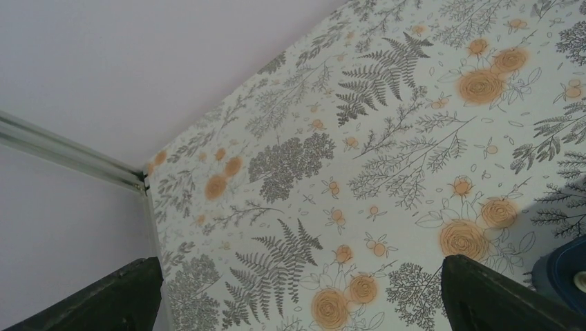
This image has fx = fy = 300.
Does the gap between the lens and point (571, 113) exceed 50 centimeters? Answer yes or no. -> No.
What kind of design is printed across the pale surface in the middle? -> grey fern leaves and orange flowers
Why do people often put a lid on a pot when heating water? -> A lid keeps heat in, so the water boils sooner.
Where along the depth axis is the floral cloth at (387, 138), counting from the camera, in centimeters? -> 35.2
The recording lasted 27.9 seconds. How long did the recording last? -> It lasted 27.9 seconds.
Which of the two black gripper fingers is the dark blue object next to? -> the right one
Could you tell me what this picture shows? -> Two black gripper fingers reach over a white surface covered in a botanical print, with a plain pale area at the upper left and part of a dark blue object at the right edge.
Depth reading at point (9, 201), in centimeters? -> 36.8
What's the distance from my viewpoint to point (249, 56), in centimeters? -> 49.6
